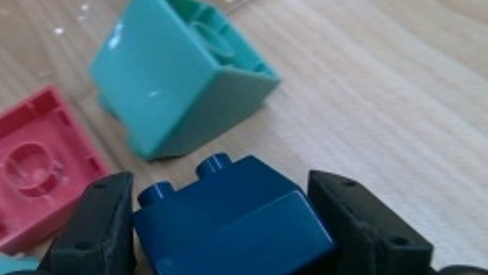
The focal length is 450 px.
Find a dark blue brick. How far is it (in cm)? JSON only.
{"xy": [230, 247], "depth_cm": 7.7}
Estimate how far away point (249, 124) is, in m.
0.12
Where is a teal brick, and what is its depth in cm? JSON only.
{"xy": [183, 72], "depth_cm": 9.9}
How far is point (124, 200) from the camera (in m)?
0.08
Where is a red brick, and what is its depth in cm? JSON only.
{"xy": [25, 169], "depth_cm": 11.3}
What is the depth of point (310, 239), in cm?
7.7
